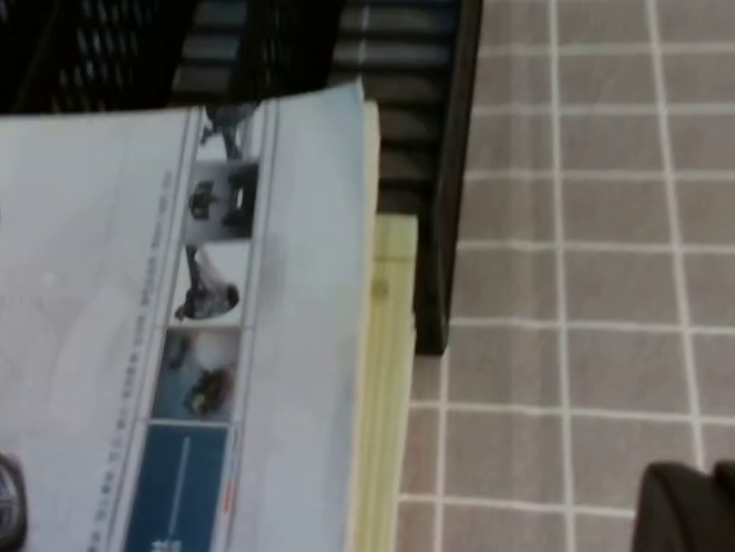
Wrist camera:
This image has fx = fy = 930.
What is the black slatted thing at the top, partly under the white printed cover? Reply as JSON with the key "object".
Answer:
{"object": "black plastic basket or rack"}
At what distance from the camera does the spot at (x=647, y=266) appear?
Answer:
412 mm.
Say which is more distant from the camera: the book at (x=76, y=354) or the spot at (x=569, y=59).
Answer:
The spot at (x=569, y=59).
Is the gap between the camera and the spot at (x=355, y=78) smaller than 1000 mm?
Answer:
Yes.
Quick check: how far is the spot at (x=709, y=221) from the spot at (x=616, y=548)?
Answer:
154 mm.
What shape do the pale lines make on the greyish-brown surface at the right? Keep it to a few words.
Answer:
Squares or rectangles in a grid
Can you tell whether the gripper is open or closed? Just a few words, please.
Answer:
Can't tell from this view
